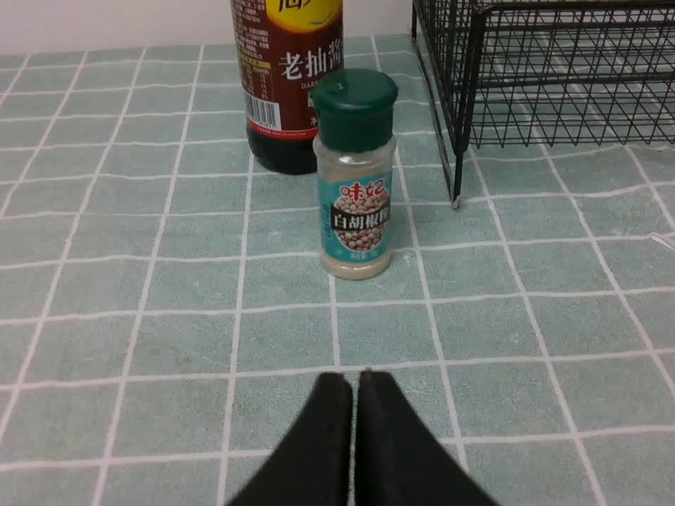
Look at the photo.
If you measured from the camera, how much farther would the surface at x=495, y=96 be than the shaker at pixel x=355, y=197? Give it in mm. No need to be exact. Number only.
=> 175
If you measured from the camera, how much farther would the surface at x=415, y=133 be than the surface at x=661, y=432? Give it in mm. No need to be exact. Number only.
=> 177
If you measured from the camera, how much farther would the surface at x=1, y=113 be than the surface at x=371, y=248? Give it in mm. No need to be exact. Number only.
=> 146
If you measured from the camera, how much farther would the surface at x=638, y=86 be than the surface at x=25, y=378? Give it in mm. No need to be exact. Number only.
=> 197
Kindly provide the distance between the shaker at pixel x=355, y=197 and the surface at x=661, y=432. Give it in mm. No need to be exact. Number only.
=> 161
